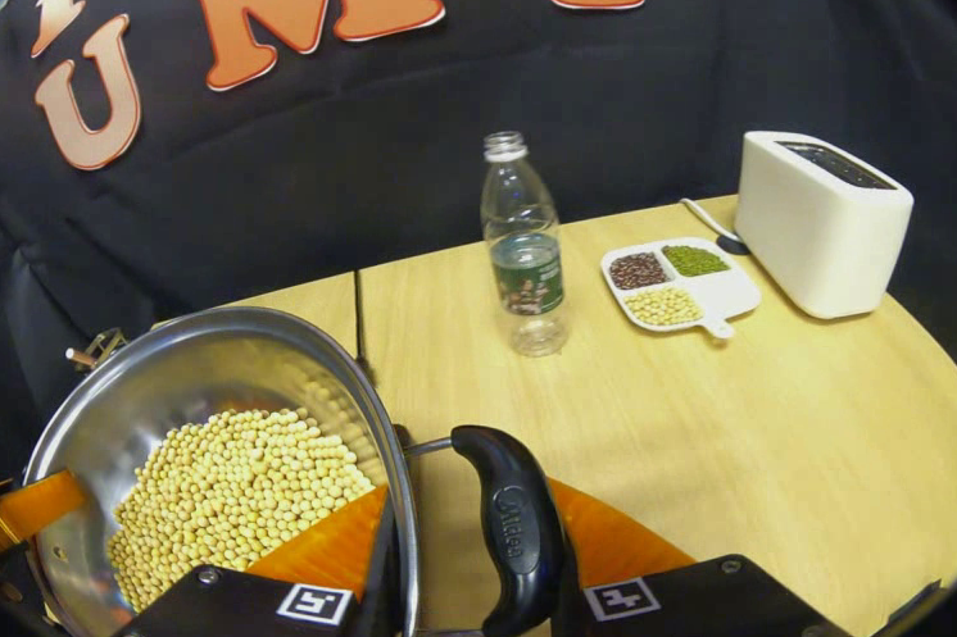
1. Pulling the white toaster to centre it in the picture: is the trailing edge its right or left side?
right
2. Which way does the white toaster travel if it's shoved outward, away from the photo's middle, left or right?
right
